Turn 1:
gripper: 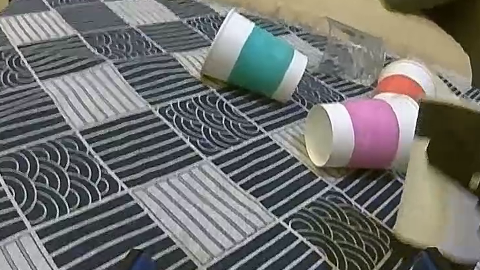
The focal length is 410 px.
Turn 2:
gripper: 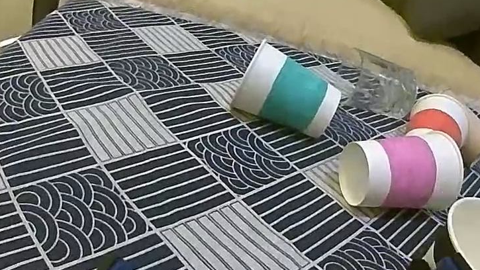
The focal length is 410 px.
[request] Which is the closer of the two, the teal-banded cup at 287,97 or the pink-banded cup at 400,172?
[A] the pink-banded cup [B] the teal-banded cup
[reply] [A] the pink-banded cup
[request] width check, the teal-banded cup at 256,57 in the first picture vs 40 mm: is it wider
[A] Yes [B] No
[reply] [A] Yes
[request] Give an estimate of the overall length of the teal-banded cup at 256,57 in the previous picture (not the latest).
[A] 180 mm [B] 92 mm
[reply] [B] 92 mm
